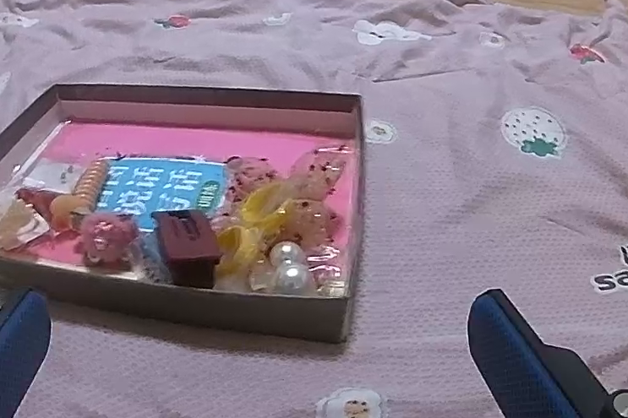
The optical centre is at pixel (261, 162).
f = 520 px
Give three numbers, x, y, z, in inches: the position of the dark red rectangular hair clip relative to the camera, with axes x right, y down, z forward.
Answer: (-1.6, 2.2, 11.4)
